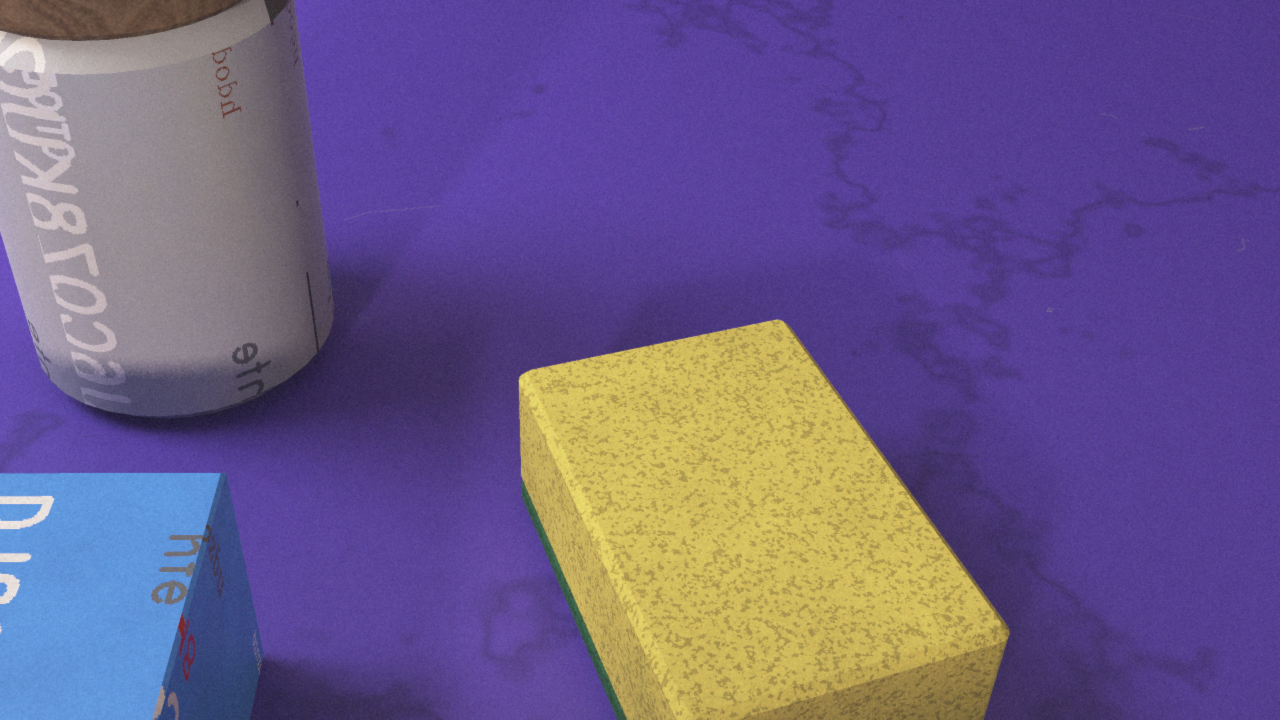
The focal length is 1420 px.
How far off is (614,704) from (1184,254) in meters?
0.246

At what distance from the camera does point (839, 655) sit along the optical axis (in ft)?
0.847

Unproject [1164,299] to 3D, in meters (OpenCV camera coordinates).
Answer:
(0.154, -0.018, 0.415)

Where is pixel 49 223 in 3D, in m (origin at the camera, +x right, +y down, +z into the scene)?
(-0.133, -0.031, 0.319)

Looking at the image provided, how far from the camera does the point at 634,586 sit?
0.269m

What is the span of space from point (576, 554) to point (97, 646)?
99 millimetres

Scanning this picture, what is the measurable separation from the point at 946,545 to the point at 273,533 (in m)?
0.155

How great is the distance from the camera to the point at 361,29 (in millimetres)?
533

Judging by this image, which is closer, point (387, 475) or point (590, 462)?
point (590, 462)

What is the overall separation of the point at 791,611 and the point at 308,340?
0.162 metres

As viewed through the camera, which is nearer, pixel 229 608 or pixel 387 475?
pixel 229 608

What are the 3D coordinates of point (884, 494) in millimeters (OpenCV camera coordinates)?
(50, 28, 291)

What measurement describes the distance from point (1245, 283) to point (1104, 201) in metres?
0.054

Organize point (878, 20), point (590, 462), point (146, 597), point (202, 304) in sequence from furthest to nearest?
point (878, 20), point (202, 304), point (590, 462), point (146, 597)

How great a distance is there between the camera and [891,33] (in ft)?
1.788

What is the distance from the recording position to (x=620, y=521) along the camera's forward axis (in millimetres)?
283

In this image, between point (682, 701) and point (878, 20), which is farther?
point (878, 20)

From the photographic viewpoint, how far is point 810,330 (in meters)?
0.398

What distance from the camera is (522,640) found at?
0.308m

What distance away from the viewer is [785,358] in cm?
32.5

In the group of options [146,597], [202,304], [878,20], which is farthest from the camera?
[878,20]

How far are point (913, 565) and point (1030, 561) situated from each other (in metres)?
0.068

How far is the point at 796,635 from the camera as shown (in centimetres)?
26.1
